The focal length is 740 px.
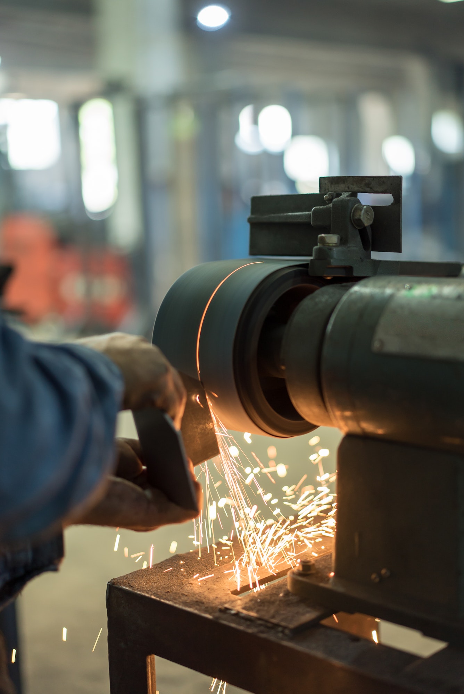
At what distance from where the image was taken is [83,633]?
226 centimetres

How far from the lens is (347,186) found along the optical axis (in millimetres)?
1005

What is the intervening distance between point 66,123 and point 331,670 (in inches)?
274

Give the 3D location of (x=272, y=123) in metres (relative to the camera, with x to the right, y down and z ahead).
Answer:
(0.33, -1.83, 6.06)

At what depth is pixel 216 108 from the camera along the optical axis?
5570mm

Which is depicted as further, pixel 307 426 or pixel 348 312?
pixel 307 426

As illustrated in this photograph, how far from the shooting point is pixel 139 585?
0.97 metres

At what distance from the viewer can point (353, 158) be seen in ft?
22.7

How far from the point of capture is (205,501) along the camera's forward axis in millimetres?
3041

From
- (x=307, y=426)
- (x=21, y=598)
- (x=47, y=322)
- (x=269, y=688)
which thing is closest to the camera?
(x=269, y=688)

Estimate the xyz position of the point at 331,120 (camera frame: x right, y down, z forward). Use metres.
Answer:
(0.95, -2.15, 7.05)

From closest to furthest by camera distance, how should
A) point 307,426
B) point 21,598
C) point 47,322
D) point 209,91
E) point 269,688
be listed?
point 269,688, point 307,426, point 21,598, point 209,91, point 47,322

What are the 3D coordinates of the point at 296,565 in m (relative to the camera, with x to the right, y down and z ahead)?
(0.09, 0.30, 1.02)

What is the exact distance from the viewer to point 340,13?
263 inches

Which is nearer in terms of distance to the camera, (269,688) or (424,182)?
(269,688)

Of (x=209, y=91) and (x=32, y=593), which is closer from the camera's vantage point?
(x=32, y=593)

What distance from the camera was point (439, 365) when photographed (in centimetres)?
76

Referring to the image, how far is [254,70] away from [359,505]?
694 cm

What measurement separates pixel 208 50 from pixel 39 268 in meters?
2.36

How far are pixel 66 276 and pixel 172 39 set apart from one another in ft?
7.24

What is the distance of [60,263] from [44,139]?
1300mm

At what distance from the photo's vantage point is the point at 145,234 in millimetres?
5742

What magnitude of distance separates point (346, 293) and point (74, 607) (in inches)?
74.7
